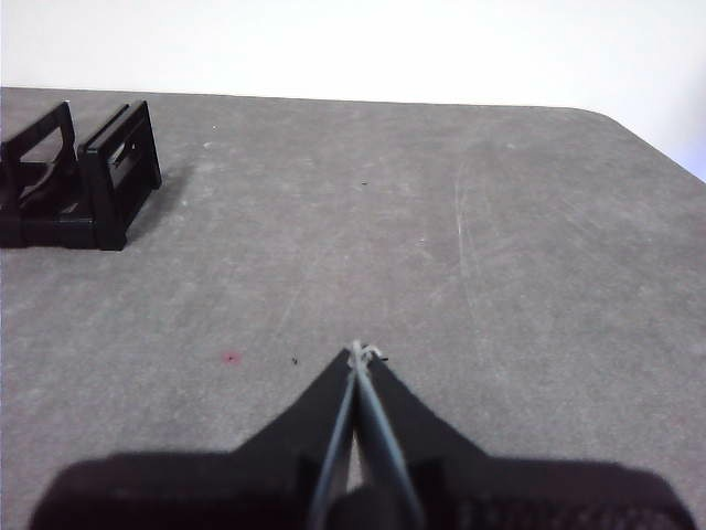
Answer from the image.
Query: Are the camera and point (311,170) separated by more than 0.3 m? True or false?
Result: True
